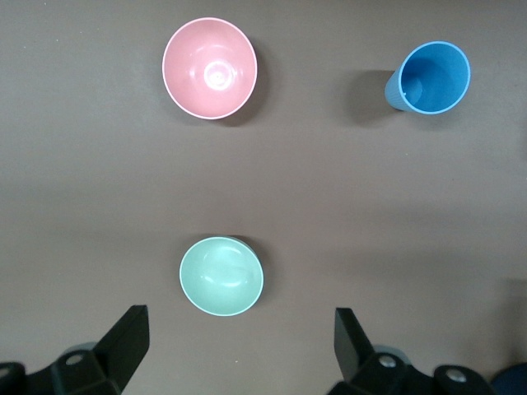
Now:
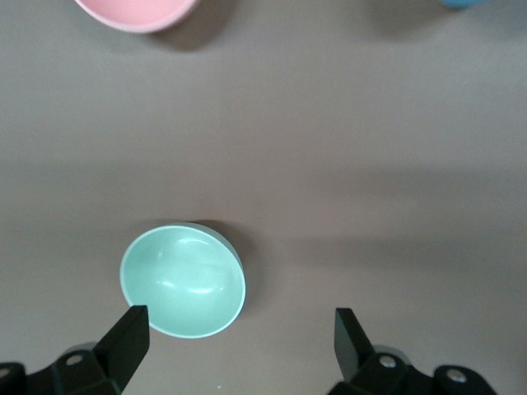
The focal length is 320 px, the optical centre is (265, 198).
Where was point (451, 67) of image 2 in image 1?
[398, 144]
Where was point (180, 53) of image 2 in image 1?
[228, 127]
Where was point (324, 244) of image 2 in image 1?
[317, 255]
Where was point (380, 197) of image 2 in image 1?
[354, 224]
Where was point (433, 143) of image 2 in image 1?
[388, 190]
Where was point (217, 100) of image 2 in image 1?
[250, 157]
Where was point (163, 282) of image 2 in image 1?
[205, 277]
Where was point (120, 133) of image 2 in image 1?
[184, 175]
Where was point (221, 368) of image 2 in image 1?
[240, 345]
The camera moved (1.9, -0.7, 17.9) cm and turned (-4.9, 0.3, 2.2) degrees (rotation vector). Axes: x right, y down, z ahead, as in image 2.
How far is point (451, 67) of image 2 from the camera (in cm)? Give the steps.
Match in image 1: (398, 144)
Lens distortion: small
Without the rotation = (398, 144) rotated by (4.9, -0.3, -2.2) degrees = (396, 110)
Parallax in x = 396 - 451 = -55 px
Pixels from centre = 396 - 265 = 131 px
Depth = (focal length * move right - pixels from centre * move ahead) / parallax = (320 * 1.9 - 131 * 17.9) / (-55) = (608 - 2344.9) / (-55) = -1736.9 / (-55) = 31.6 cm
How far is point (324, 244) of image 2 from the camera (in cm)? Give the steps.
Match in image 1: (317, 255)
Lens distortion: small
Without the rotation = (317, 255) rotated by (4.9, -0.3, -2.2) degrees = (316, 225)
Parallax in y = 225 - 244 = -19 px
Pixels from centre = 225 - 198 = 27 px
Depth = (focal length * move down - pixels from centre * move ahead) / parallax = (320 * (-0.7) - 27 * 17.9) / (-19) = (-224 - 483.3) / (-19) = -707.3 / (-19) = 37.2 cm
